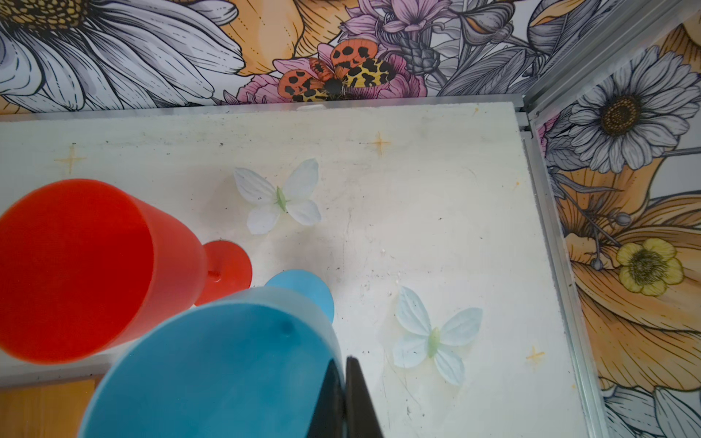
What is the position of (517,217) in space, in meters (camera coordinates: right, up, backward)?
(0.227, 0.017, -0.320)

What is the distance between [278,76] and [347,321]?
0.291 m

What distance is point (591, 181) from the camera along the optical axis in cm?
32.9

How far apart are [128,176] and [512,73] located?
20.17 inches

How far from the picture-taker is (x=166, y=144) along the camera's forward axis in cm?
30.4

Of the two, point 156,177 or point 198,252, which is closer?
point 198,252

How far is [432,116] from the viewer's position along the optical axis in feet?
1.107

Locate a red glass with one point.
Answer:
(76,269)

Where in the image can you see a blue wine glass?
(212, 360)

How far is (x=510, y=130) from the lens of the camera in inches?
13.49

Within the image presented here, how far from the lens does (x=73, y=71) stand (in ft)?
0.882

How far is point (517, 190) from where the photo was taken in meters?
0.327

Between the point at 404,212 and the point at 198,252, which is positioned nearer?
the point at 198,252

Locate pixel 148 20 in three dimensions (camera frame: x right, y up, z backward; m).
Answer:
(-0.181, 0.184, -0.228)

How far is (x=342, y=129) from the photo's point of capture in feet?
1.064

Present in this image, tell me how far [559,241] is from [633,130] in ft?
0.490

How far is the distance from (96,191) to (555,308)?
0.443 meters

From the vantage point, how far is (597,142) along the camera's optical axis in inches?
12.50

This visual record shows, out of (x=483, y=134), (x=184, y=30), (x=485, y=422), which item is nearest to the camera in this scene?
(x=184, y=30)
